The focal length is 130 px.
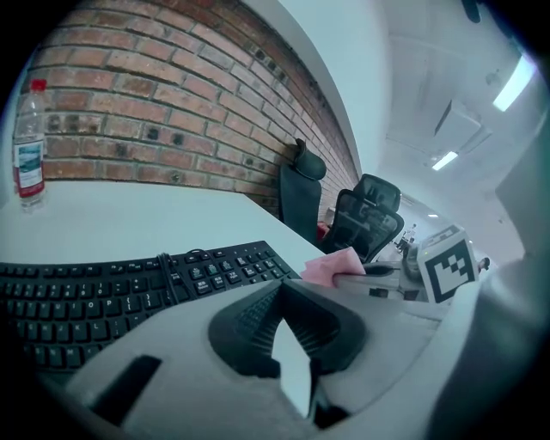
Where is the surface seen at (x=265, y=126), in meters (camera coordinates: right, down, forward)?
(-0.058, -0.397, 0.488)

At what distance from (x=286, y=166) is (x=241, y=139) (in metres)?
0.21

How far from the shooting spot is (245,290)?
8.4cm

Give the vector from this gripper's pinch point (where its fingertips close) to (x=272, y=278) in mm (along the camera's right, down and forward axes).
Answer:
(-16, 29, 57)

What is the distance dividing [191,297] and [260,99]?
0.63 metres

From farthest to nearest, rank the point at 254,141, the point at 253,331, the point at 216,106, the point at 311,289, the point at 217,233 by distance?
the point at 254,141
the point at 216,106
the point at 217,233
the point at 311,289
the point at 253,331

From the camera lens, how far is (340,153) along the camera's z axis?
1.16 metres

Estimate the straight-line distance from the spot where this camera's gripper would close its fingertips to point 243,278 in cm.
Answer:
6.9

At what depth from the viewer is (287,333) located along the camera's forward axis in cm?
12.6

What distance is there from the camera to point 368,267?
0.613 ft

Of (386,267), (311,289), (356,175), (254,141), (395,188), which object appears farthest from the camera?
(356,175)

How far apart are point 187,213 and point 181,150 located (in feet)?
0.76

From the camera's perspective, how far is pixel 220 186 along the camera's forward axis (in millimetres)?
493

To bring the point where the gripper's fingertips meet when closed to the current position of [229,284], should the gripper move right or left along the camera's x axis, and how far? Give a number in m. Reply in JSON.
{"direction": "left", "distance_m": 0.064}

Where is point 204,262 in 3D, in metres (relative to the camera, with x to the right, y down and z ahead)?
(-0.091, 0.055, 0.143)

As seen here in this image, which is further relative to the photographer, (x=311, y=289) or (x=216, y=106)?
(x=216, y=106)

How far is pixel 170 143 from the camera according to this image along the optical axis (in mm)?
290

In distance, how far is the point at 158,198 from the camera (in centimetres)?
25.5

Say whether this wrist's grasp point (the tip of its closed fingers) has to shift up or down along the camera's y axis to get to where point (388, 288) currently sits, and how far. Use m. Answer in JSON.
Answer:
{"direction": "down", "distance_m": 0.030}

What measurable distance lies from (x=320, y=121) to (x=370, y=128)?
87.1 centimetres

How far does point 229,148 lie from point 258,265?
1.486ft

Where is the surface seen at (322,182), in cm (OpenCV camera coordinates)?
(42.3, -34.6, 118.2)

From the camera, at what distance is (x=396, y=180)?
2.70 metres

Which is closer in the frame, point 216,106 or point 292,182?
point 216,106

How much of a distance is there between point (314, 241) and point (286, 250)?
58.4 centimetres

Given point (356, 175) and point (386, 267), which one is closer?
point (386, 267)

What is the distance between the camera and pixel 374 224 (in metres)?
0.78
